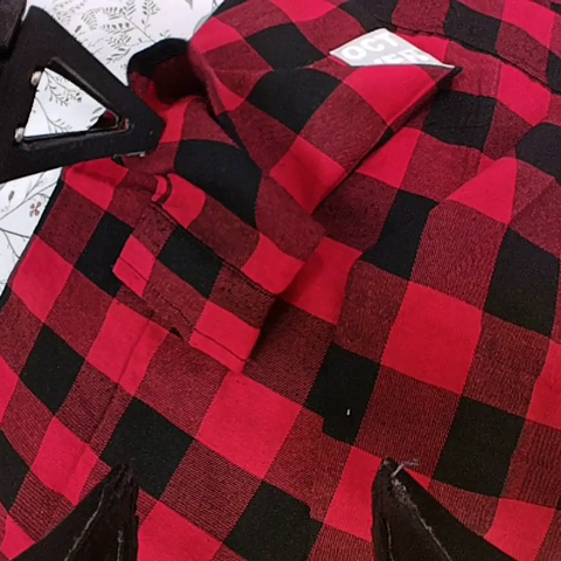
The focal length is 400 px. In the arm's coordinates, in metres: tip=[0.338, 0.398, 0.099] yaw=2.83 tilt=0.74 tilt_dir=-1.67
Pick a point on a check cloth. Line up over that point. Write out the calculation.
Check cloth: pixel (354, 268)
Spot straight below the gripper: (290, 440)
Gap right in the image ≈ 0.034 m
Gap up in the image ≈ 0.077 m
Image right, in the arm's axes = (cos(yaw), sin(yaw)) = (cos(2.83), sin(2.83)) = (-0.952, 0.307)
Image up, in the arm's axes = (-sin(yaw), cos(yaw)) = (-0.307, -0.952)
Move = gap right · image right + gap up · image up = 0.034 · (-0.952, 0.307) + 0.077 · (-0.307, -0.952) = (-0.056, -0.063) m
Goal = tip + move = (0.338, 0.398) + (-0.056, -0.063) = (0.282, 0.335) m
Distance to move = √((-0.056)² + (-0.063)²) = 0.084 m
Lined up before the move (within 0.02 m)? 0.084 ≥ 0.02, so no
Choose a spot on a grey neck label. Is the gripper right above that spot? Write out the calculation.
Grey neck label: pixel (380, 47)
Spot straight below the gripper: (290, 440)
Gap right in the image ≈ 0.073 m
Gap up in the image ≈ 0.222 m
Image right, in the arm's axes = (cos(yaw), sin(yaw)) = (cos(2.83), sin(2.83)) = (-0.952, 0.307)
Image up, in the arm's axes = (-sin(yaw), cos(yaw)) = (-0.307, -0.952)
Move = gap right · image right + gap up · image up = 0.073 · (-0.952, 0.307) + 0.222 · (-0.307, -0.952) = (-0.138, -0.189) m
Goal = tip + move = (0.338, 0.398) + (-0.138, -0.189) = (0.200, 0.209) m
Distance to move = √((-0.138)² + (-0.189)²) = 0.234 m
Lined up (within 0.02 m)? 0.234 ≥ 0.02, so no
